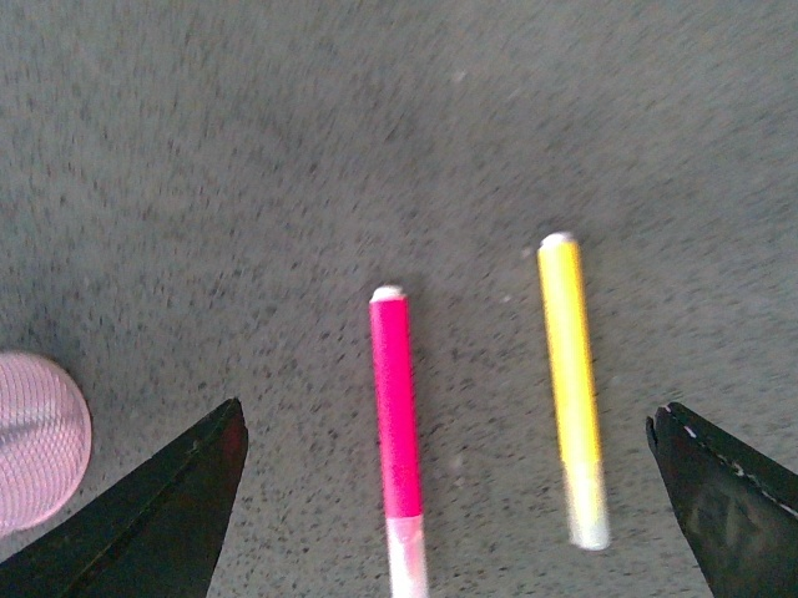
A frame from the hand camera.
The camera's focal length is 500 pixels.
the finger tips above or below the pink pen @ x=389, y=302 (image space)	below
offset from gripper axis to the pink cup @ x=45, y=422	0.161 metres left; 0.081 metres down
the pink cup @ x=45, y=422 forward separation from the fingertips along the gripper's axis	0.082 metres
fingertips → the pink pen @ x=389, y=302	0.114 metres
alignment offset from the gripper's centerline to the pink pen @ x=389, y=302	0.012 metres left; 0.035 metres down
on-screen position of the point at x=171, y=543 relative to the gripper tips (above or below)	below
